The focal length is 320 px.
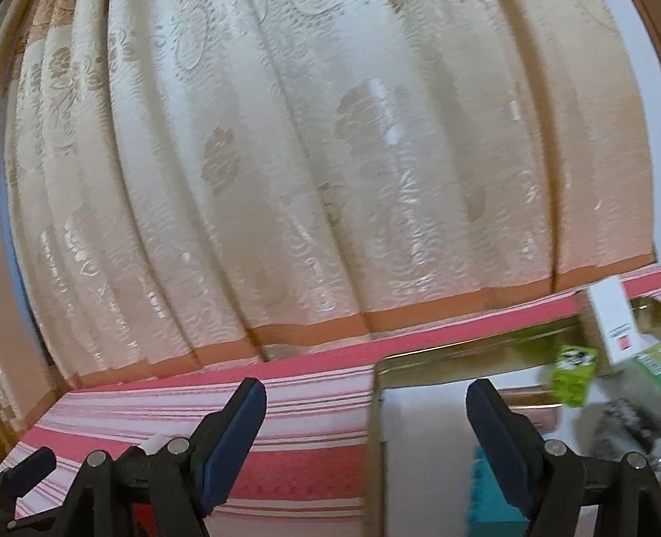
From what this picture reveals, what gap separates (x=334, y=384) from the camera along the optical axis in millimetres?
309

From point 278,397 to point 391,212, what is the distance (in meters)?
0.238

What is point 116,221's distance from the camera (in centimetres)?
34.3

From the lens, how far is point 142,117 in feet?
0.998

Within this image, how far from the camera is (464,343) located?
23.0 centimetres

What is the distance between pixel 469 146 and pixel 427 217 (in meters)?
0.106

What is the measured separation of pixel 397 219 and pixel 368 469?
27.0 cm

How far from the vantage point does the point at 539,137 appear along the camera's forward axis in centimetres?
30.2

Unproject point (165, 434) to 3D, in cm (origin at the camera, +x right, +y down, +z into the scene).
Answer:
(-18.8, 17.5, 27.6)

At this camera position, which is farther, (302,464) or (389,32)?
(389,32)

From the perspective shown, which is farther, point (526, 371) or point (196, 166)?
point (196, 166)

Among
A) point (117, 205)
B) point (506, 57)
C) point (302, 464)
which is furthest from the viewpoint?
point (117, 205)

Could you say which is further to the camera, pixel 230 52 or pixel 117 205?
pixel 117 205

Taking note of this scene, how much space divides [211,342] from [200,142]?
0.262 metres

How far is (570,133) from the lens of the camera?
27.9 centimetres

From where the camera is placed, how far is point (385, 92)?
30.4cm

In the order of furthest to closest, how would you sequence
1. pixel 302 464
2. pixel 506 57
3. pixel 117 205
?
pixel 117 205
pixel 506 57
pixel 302 464

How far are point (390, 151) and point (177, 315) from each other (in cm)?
33.3

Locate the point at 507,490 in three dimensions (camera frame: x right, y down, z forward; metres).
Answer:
(0.047, 0.060, 0.060)

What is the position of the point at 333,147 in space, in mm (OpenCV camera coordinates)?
(1, -137, 338)

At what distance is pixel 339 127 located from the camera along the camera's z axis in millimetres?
329

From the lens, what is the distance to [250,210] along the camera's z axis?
357 mm

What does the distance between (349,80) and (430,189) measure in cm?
15.5
